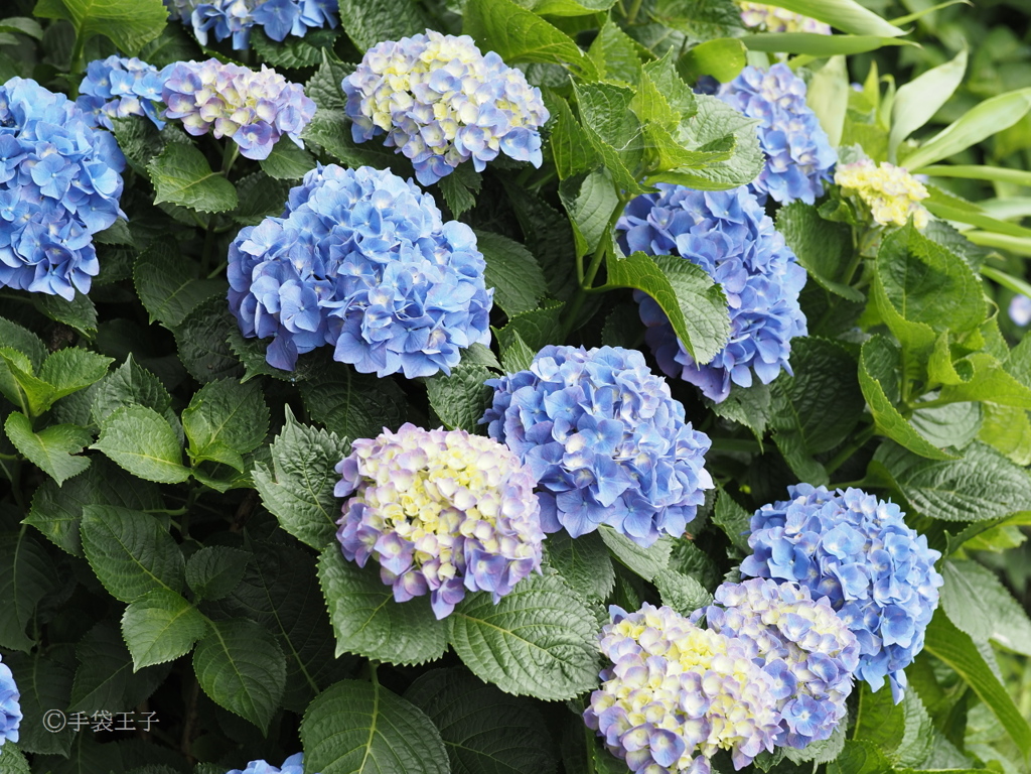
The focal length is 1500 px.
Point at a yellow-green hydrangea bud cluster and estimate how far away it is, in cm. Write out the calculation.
Position in the image: (440, 513)
Edges: (337, 472), (540, 550)
Apparent size = sqrt((540 - 337)^2 + (550 - 472)^2) = 217 px
True size: about 13.5 cm
Depth = focal length * true size / apparent size = 1500 * 13.5 / 217 = 93.3 cm
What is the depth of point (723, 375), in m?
1.172
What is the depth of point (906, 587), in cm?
110.0
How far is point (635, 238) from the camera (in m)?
1.202
